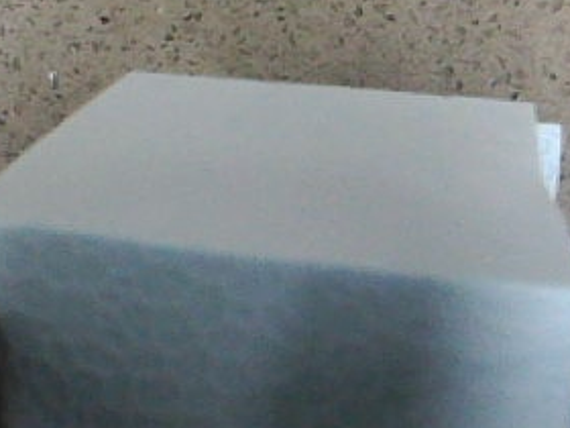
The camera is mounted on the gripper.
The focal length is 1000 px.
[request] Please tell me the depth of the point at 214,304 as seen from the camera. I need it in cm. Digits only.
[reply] 9.2
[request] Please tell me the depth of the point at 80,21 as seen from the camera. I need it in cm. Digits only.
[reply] 24.6
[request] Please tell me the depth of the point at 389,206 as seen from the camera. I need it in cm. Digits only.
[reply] 10.1
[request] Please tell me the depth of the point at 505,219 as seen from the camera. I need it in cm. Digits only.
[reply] 10.0
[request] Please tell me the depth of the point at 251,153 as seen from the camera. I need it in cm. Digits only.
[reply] 11.2
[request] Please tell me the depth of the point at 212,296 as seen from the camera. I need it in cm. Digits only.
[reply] 9.2
